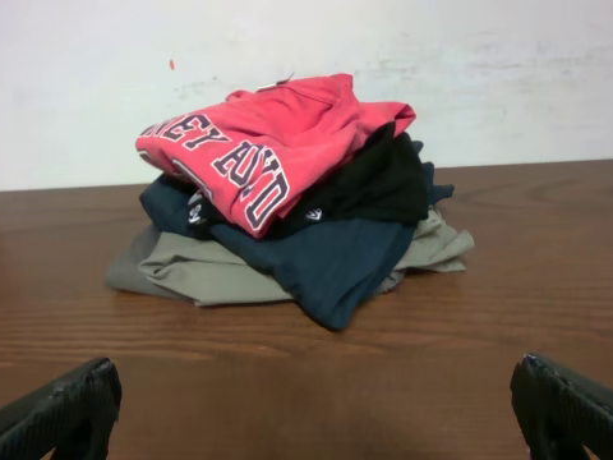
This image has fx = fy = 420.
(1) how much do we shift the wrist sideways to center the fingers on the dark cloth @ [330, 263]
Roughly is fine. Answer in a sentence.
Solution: The lateral shift required before the jaws line up with the dark cloth @ [330, 263] is 1 centimetre to the right.
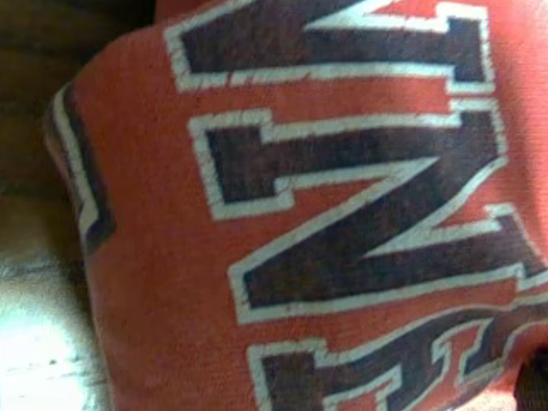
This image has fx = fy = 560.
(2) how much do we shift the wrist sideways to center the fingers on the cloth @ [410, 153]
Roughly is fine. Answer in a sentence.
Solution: The lateral shift required before the jaws line up with the cloth @ [410, 153] is 2 centimetres to the right.
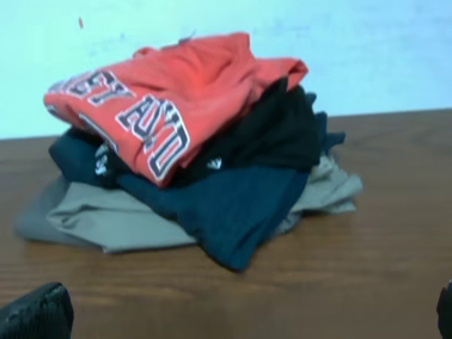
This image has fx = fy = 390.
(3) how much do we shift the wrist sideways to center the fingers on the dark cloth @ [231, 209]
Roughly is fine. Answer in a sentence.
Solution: The lateral shift required before the jaws line up with the dark cloth @ [231, 209] is 2 centimetres to the left.
